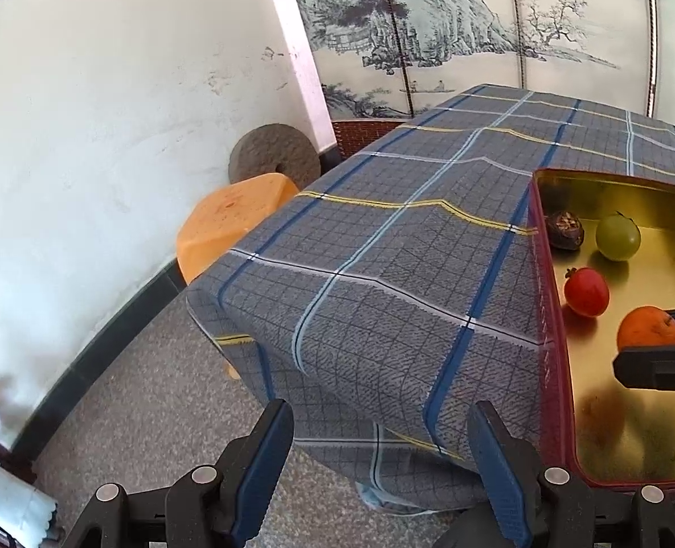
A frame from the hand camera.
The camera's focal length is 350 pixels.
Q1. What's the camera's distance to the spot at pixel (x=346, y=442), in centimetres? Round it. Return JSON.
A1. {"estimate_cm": 29}

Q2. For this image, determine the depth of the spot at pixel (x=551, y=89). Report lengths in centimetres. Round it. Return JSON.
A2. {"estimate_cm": 88}

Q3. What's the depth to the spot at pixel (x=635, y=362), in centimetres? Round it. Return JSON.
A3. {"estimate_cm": 10}

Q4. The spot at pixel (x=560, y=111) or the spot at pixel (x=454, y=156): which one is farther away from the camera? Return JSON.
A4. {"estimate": "spot at pixel (x=560, y=111)"}

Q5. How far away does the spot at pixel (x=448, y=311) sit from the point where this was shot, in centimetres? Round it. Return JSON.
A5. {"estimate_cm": 22}

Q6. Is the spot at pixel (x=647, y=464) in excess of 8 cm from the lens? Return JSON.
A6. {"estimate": true}

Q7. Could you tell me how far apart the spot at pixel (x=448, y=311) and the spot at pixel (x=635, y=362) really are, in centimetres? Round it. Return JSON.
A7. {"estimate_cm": 12}

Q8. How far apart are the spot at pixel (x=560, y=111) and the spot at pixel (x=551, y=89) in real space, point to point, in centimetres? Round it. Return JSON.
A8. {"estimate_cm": 63}

